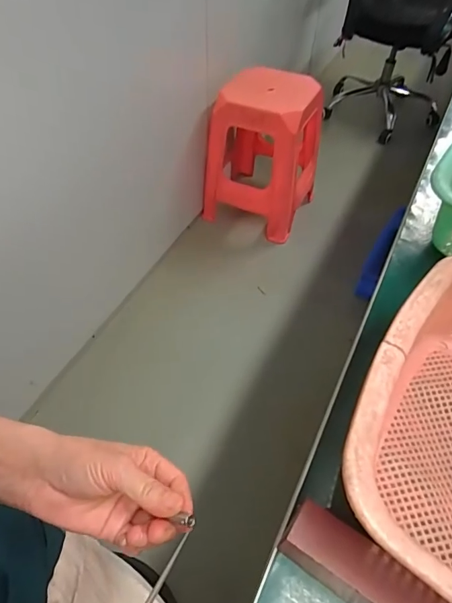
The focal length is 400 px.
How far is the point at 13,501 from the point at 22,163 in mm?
572

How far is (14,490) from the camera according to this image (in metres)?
0.259

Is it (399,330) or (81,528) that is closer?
(399,330)

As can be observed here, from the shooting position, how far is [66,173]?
71.6 centimetres

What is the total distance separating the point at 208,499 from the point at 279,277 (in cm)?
76.4

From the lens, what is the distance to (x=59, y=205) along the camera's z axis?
782mm

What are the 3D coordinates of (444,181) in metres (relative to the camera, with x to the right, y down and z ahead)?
(0.186, -0.101, 0.349)

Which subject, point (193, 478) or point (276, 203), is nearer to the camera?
point (193, 478)

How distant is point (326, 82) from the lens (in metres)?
2.179

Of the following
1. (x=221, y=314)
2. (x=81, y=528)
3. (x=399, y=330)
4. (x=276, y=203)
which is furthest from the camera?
(x=276, y=203)

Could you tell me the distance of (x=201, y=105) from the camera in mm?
1352

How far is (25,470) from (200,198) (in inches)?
55.09

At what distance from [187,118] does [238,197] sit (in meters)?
0.329

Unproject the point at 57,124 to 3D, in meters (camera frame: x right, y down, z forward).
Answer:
(-0.242, -0.252, 0.582)

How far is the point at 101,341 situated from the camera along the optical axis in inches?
47.45

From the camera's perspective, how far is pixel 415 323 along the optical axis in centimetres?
24.3

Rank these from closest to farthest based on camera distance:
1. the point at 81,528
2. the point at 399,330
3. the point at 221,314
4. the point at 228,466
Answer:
the point at 399,330 → the point at 81,528 → the point at 228,466 → the point at 221,314

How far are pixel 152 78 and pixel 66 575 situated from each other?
1248 millimetres

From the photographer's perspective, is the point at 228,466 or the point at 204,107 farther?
the point at 204,107

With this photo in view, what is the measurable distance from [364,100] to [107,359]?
1749 millimetres

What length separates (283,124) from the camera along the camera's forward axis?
50.64 inches

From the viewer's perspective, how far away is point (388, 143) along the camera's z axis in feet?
6.332

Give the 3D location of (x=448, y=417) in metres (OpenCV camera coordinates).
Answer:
(0.164, 0.086, 0.295)
